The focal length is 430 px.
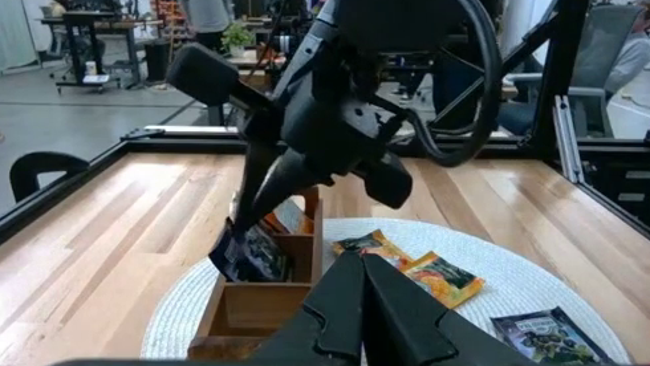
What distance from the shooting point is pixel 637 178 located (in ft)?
2.37

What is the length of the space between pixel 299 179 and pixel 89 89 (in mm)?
4978

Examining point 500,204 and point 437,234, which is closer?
point 437,234

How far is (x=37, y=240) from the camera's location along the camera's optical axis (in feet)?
1.54

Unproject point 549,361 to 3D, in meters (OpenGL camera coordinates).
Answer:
(0.162, -0.128, -0.300)

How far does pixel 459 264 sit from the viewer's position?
0.42m

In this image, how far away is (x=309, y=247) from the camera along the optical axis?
1.257 feet

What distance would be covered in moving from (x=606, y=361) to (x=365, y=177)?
8.62 inches

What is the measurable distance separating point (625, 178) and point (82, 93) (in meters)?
4.78

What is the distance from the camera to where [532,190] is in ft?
1.99

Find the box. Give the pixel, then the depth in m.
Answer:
(250,310), 0.312 m

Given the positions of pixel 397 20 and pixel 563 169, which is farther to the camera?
pixel 563 169

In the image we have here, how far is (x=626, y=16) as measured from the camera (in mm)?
1442

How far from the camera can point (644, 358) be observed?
0.30 metres

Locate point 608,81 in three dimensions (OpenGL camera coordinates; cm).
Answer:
(103.4, 37.0, -156.3)

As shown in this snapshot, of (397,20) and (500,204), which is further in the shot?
(500,204)

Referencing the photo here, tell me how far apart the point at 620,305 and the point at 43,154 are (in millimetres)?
692

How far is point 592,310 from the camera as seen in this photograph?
1.158 ft
